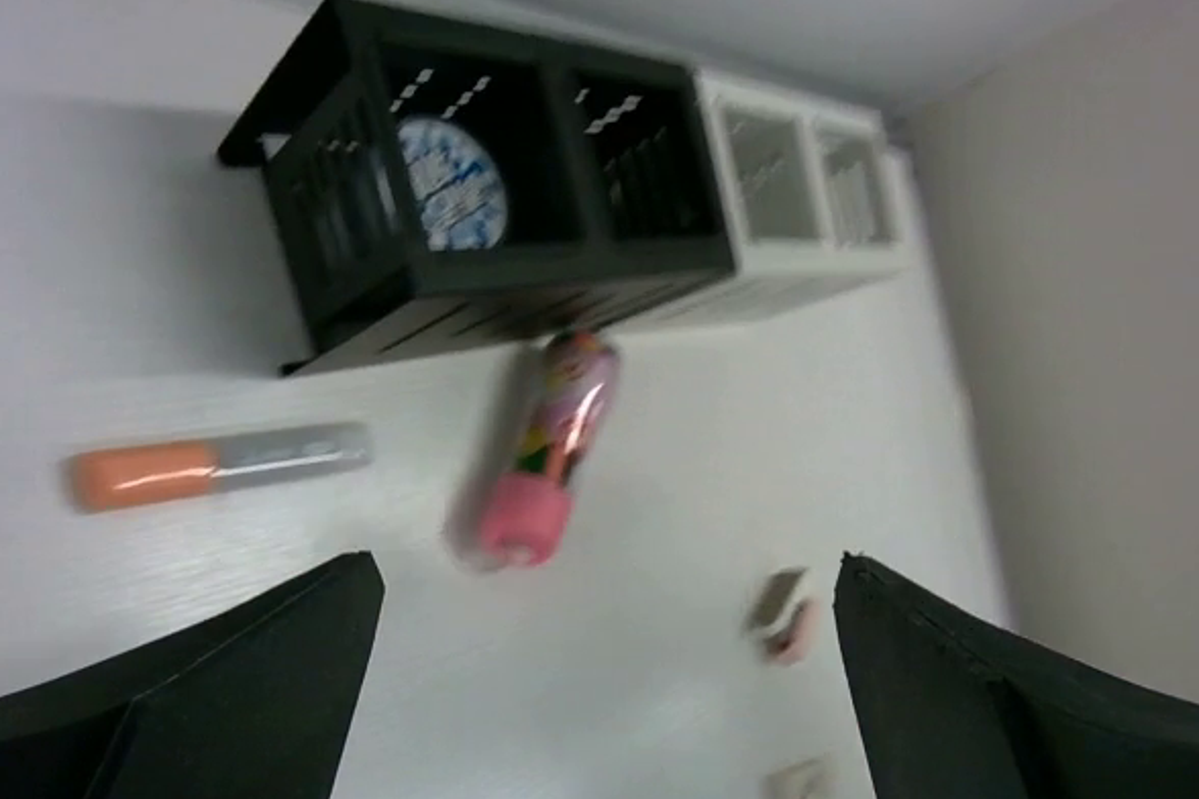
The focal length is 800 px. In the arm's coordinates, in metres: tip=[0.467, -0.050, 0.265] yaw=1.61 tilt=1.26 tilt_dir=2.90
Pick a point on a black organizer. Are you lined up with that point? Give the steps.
Black organizer: at (608, 229)
Going straight down, the gripper lands at: (228, 649)
Error right in the image ≈ 0.097 m
Error up in the image ≈ 0.174 m
Image right, in the arm's axes = (cos(yaw), sin(yaw)) = (cos(1.61), sin(1.61)) = (-0.039, 0.999)
Image up, in the arm's axes = (-sin(yaw), cos(yaw)) = (-0.999, -0.039)
Move = error right × image right + error up × image up = 0.097 × (-0.039, 0.999) + 0.174 × (-0.999, -0.039) = (-0.178, 0.090) m
Target = tip + move = (0.467, -0.050) + (-0.178, 0.090) = (0.289, 0.040) m
Distance to move = √((-0.178)² + 0.090²) = 0.199 m
Lined up (within 0.02 m)? 0.199 ≥ 0.02, so no
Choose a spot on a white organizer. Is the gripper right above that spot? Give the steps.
White organizer: at (806, 178)
Going straight down, the gripper lands at: (228, 649)
Error right in the image ≈ 0.246 m
Error up in the image ≈ 0.272 m
Image right, in the arm's axes = (cos(yaw), sin(yaw)) = (cos(1.61), sin(1.61)) = (-0.039, 0.999)
Image up, in the arm's axes = (-sin(yaw), cos(yaw)) = (-0.999, -0.039)
Move = error right × image right + error up × image up = 0.246 × (-0.039, 0.999) + 0.272 × (-0.999, -0.039) = (-0.281, 0.235) m
Target = tip + move = (0.467, -0.050) + (-0.281, 0.235) = (0.186, 0.185) m
Distance to move = √((-0.281)² + 0.235²) = 0.366 m
Lined up (within 0.02 m)? 0.366 ≥ 0.02, so no
